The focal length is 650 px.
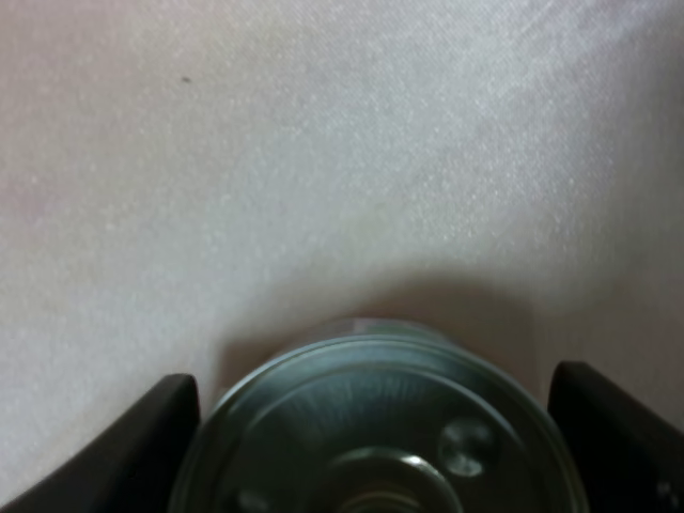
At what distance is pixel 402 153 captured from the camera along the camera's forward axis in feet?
0.46

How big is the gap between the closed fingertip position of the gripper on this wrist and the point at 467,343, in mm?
29

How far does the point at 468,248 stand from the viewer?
13.9 centimetres

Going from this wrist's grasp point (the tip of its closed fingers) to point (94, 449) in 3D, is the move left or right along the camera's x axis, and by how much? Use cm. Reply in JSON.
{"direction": "left", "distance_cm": 3.8}

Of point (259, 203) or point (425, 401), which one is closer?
point (425, 401)

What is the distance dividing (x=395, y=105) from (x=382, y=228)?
0.03 meters

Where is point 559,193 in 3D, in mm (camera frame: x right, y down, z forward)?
(45, -14, 139)

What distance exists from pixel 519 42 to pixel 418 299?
0.196ft

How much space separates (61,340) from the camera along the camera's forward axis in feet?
0.46

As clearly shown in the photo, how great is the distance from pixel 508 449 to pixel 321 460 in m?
0.03

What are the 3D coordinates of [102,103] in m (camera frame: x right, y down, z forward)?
(-0.054, -0.034, 0.143)

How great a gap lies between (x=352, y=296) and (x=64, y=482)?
0.07m

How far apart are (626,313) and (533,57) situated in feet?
0.19

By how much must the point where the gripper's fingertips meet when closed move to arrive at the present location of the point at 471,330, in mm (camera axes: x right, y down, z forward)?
(23, -15, 15)

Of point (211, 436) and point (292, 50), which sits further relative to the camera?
point (292, 50)

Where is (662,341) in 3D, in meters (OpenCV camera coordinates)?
(0.066, 0.017, 0.137)

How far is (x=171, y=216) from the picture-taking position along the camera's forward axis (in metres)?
0.14

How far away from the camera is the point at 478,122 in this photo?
0.14 metres

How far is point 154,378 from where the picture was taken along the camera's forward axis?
5.52 inches

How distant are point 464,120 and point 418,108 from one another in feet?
0.03

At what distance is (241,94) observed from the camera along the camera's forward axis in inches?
5.61

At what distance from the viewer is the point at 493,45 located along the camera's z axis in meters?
0.14

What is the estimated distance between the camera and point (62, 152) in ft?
0.47

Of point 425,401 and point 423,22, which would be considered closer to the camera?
point 425,401
